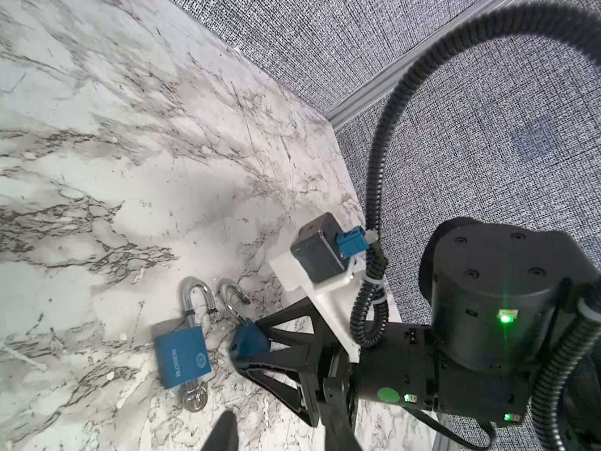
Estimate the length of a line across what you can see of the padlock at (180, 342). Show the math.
True size ≈ 3.8 cm
Edges: (154, 339), (205, 346)
Size in pixels = sqrt((205 - 154)^2 + (346 - 339)^2) = 51 px
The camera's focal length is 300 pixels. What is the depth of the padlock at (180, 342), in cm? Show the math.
Depth = focal length * true size / size in pixels = 300 * 3.8 / 51 = 22.4 cm
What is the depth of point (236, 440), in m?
0.089
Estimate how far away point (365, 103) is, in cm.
76.0
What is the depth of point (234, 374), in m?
0.262
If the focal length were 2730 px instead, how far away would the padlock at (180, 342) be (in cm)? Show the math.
Depth = focal length * true size / size in pixels = 2730 * 3.8 / 51 = 203.4 cm
